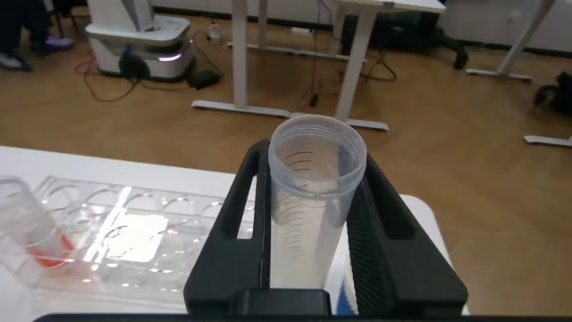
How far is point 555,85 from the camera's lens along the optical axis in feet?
7.302

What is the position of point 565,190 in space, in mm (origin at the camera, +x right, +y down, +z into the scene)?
(1461, 139, 1489)

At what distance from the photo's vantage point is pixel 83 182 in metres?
0.283

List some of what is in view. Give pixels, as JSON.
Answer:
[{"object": "emptied slim clear plastic tube", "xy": [315, 206]}]

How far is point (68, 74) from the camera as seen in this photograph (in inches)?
75.19

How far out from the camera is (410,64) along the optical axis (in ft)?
8.191

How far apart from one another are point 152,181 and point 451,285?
384 millimetres

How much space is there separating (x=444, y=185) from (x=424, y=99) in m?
0.865

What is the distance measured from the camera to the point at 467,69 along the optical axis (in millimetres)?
2528

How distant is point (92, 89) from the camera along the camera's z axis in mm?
1801

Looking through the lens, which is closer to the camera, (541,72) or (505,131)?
(505,131)

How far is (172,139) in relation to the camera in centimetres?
152.2

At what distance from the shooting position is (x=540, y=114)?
2044mm

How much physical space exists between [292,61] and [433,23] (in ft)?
4.535

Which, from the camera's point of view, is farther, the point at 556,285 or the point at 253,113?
the point at 253,113

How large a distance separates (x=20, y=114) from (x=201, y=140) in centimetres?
101.1

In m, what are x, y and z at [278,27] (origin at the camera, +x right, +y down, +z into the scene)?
(-0.052, -1.383, 2.923)

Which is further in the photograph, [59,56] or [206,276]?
[59,56]
